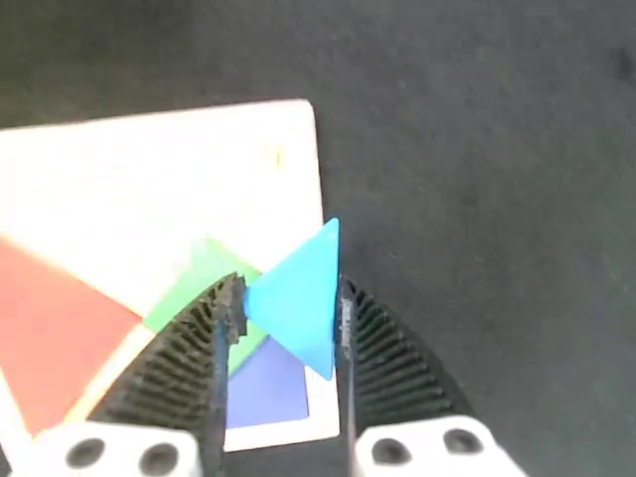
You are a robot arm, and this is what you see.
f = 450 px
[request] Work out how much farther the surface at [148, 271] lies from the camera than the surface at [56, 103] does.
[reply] About 25 millimetres.
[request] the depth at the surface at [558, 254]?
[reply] About 172 millimetres.
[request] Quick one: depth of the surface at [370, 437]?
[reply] About 76 millimetres.
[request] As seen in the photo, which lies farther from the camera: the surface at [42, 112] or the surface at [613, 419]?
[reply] The surface at [613, 419].
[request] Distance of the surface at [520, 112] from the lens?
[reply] About 150 millimetres.
